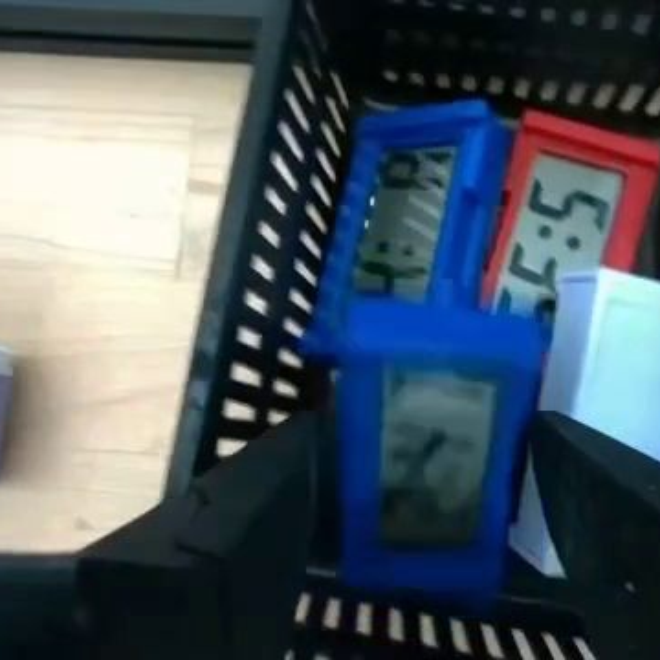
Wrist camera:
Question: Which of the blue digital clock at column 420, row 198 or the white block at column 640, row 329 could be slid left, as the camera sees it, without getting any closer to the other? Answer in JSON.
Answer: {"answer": "the blue digital clock"}

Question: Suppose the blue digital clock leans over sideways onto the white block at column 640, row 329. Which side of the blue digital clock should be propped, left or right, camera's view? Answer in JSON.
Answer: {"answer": "right"}

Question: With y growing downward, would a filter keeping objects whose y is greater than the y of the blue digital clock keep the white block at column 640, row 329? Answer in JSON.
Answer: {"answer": "yes"}

